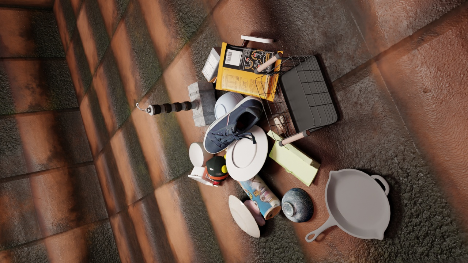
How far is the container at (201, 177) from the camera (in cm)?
140.6
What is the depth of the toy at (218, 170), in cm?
135.2
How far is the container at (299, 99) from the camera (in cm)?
96.7
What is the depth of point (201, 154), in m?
1.417
